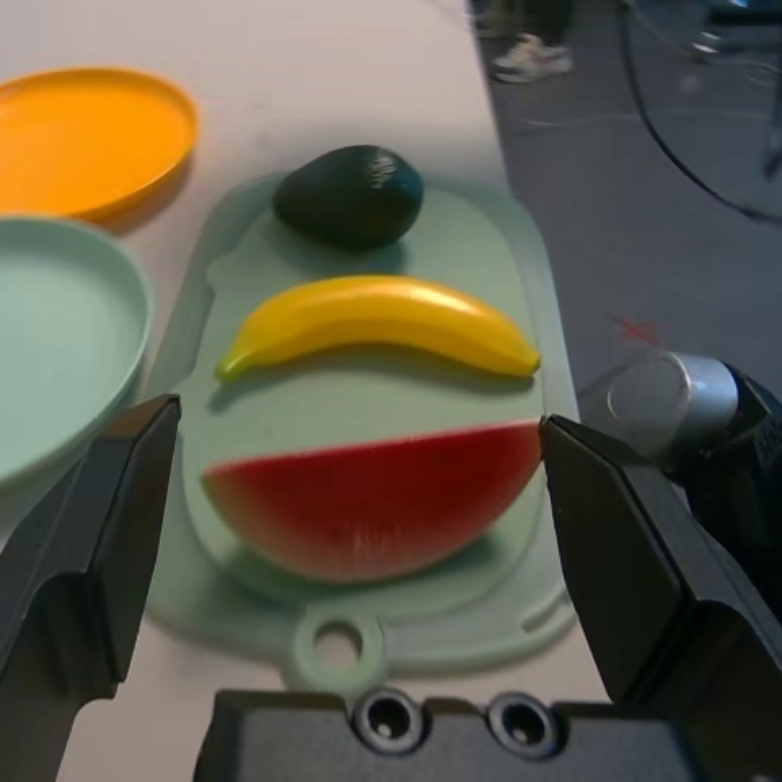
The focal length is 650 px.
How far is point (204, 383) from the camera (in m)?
0.33
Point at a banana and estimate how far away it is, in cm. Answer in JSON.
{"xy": [369, 308], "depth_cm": 33.5}
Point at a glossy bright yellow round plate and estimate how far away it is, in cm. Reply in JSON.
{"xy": [75, 142], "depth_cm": 47.7}
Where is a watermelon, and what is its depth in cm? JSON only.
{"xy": [365, 512], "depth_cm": 22.4}
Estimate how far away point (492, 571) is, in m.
0.26
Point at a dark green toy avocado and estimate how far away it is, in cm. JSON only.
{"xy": [355, 199], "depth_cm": 37.1}
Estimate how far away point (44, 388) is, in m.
0.33
